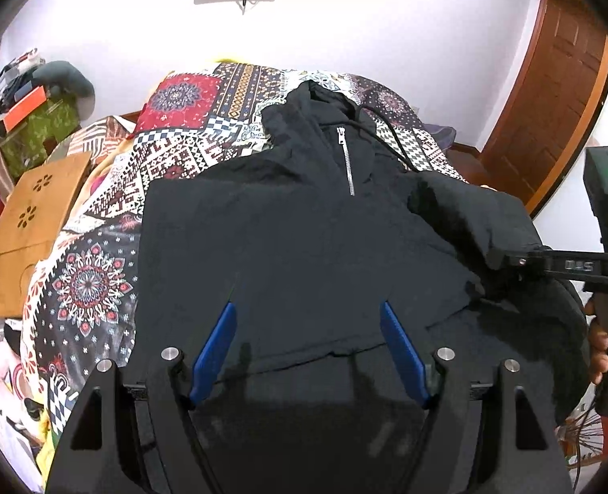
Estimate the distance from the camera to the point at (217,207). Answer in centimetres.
25.6
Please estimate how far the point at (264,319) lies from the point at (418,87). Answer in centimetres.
174.2
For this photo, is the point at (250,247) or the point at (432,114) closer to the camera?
point at (250,247)
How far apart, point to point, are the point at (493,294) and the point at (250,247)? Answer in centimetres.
27.9
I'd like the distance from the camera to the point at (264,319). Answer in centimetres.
19.6
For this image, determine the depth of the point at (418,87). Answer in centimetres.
126.4
